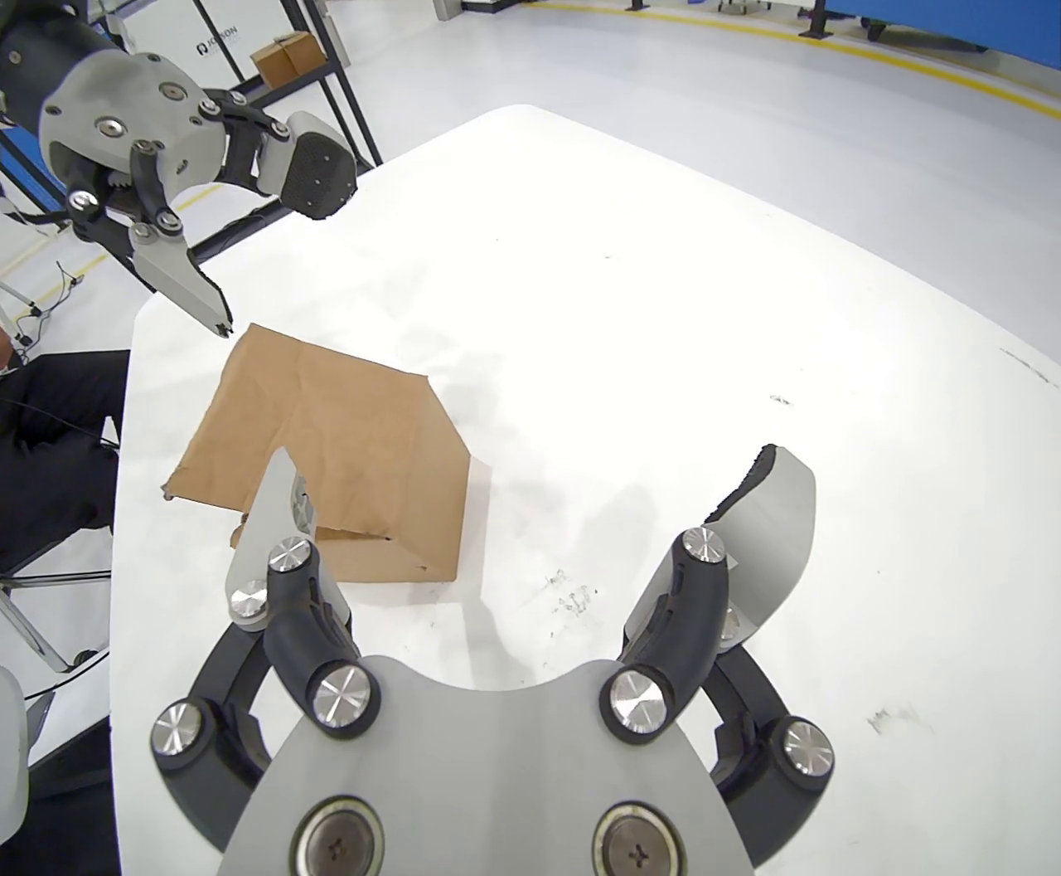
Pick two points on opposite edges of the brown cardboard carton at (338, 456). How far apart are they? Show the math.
True span: about 13.1 cm
Edge pixels: (215, 395), (463, 519)
Apparent span = sqrt((463 - 215)^2 + (519 - 395)^2) = 277 px
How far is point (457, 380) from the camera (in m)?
0.297
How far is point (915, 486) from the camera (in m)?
0.183
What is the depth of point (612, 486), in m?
0.226
